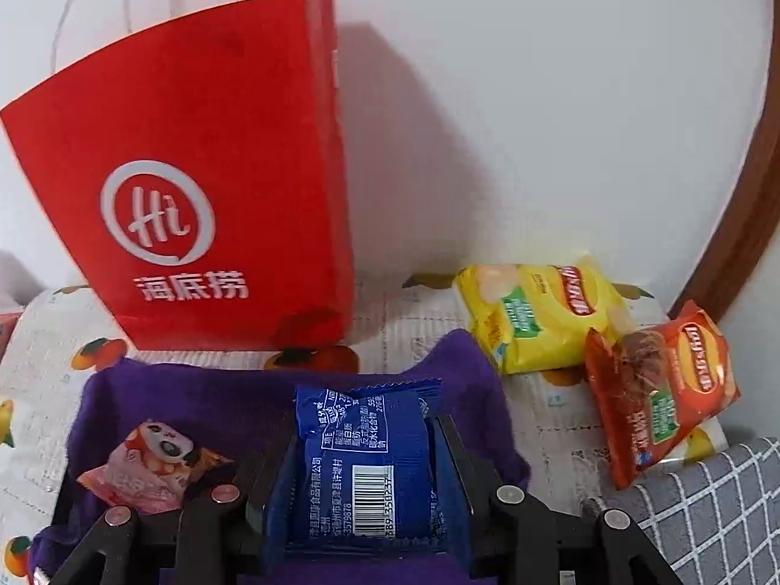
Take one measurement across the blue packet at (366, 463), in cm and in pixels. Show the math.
Real size: about 3.7 cm
Edges: (304, 463), (430, 465)
Size in the image = sqrt((430 - 304)^2 + (465 - 463)^2) = 126 px
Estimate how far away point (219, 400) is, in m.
0.263
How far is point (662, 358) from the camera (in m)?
0.225
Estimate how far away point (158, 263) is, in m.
0.230
